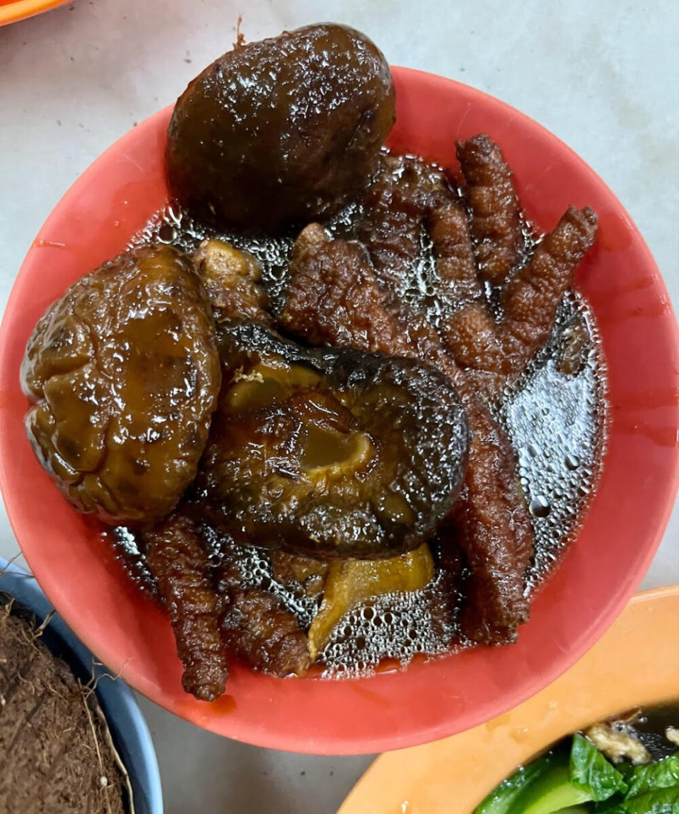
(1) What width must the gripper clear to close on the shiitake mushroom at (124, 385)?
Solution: roughly 4.1cm
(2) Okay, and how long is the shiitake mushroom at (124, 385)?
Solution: roughly 5.8cm
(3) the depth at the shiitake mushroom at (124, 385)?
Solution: roughly 21.4cm
